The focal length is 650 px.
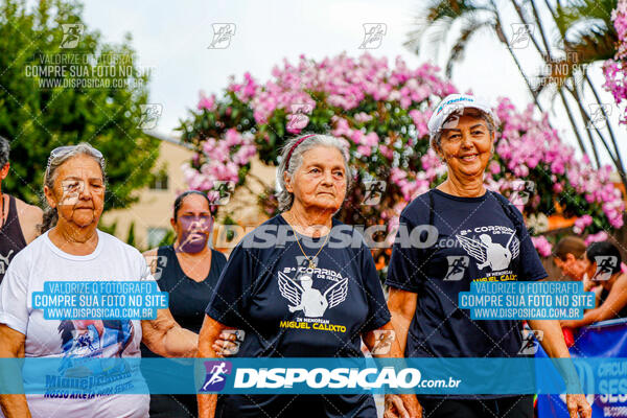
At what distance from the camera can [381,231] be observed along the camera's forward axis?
241 inches

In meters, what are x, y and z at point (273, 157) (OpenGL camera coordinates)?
(-0.38, 0.49, -6.18)

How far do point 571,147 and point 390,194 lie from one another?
1988 mm

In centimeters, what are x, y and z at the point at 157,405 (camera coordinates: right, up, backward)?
(-94, -118, -391)

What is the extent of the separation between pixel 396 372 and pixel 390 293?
0.37 m

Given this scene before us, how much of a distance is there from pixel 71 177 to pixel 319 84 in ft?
12.5

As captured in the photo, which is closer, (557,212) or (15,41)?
(557,212)

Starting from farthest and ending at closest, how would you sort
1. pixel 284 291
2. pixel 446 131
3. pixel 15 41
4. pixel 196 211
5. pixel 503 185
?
pixel 15 41 > pixel 503 185 > pixel 196 211 > pixel 446 131 > pixel 284 291

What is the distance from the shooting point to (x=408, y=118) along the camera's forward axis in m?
6.27

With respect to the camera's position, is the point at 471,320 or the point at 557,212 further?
the point at 557,212

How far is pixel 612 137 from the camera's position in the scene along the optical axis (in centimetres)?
723

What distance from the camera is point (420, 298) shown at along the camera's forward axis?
9.89 ft

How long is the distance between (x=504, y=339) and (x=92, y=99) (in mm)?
12350

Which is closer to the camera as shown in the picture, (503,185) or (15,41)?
(503,185)

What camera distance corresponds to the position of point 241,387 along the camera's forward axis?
280 centimetres

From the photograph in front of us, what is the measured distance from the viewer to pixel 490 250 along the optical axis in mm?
2945

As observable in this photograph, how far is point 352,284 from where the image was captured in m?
2.77

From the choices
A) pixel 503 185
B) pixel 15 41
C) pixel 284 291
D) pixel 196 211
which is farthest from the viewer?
pixel 15 41

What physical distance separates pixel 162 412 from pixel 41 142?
1136 cm

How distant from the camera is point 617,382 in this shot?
4559mm

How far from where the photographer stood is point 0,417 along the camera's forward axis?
2.78 meters

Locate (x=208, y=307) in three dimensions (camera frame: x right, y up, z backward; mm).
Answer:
(-450, -423, -2791)

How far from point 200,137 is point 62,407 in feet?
13.3
